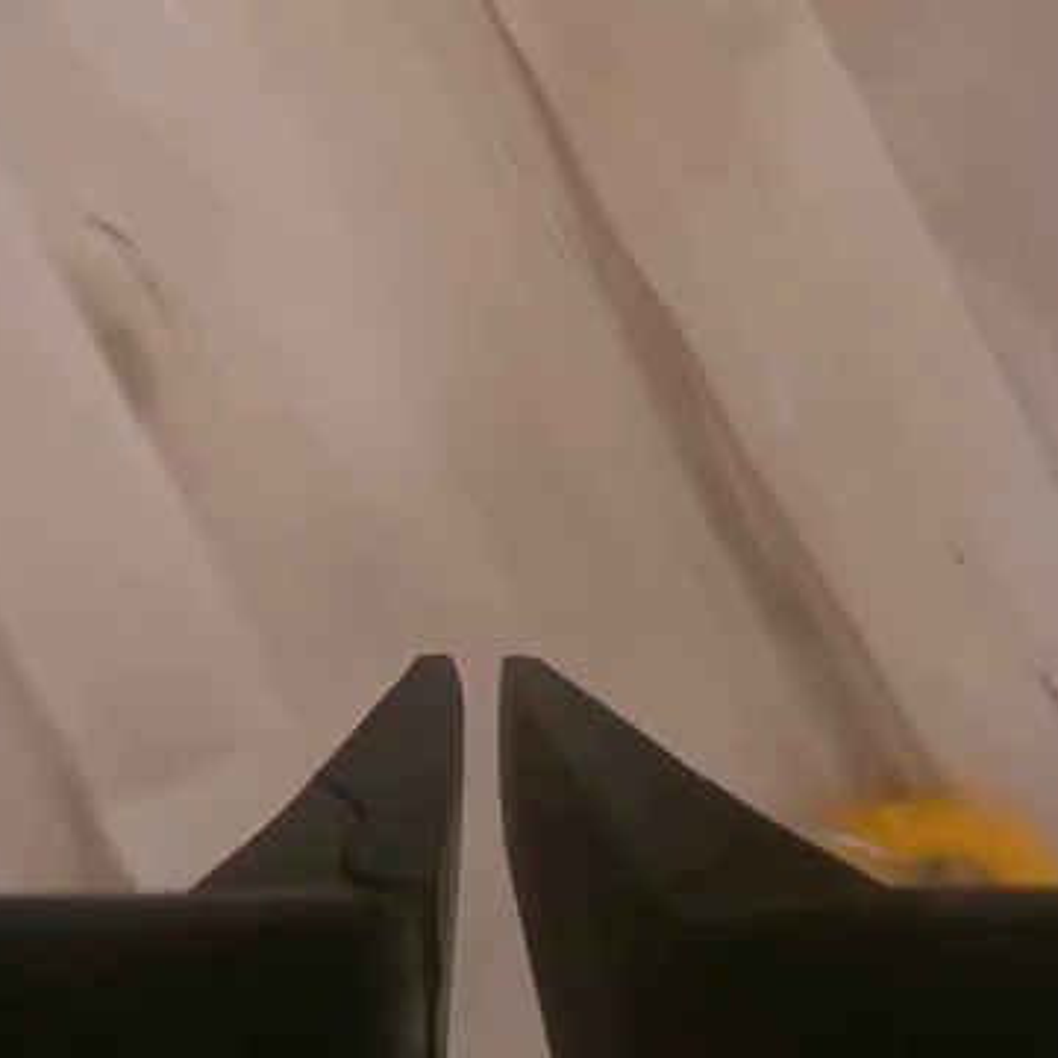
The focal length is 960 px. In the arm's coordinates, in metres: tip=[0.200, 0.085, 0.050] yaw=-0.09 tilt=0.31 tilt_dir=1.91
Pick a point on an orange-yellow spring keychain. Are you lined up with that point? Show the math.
Orange-yellow spring keychain: pixel (930, 839)
Spot straight below the gripper: (495, 611)
Error right in the picture ≈ 0.077 m
Error up in the picture ≈ -0.038 m
Picture right, in the arm's axes = (cos(yaw), sin(yaw)) = (cos(-0.09), sin(-0.09)) = (0.996, -0.090)
Picture up, in the arm's axes = (-sin(yaw), cos(yaw)) = (0.090, 0.996)
Move = error right * picture right + error up * picture up = 0.077 * (0.996, -0.090) + (-0.038) * (0.090, 0.996) = (0.073, -0.045) m
Target = tip + move = (0.200, 0.085) + (0.073, -0.045) = (0.273, 0.040) m
Distance to move = sqrt(0.073^2 + (-0.045)^2) = 0.086 m
Lined up (within 0.02 m)? 0.086 >= 0.02, so no
